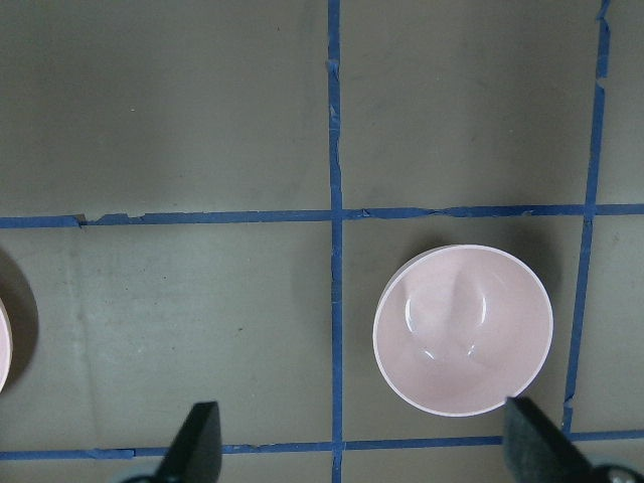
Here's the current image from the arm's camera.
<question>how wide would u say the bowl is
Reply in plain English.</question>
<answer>About 147 millimetres, judging by the image.</answer>
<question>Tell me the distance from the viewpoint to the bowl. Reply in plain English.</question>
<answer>The camera is 445 millimetres from the bowl.</answer>
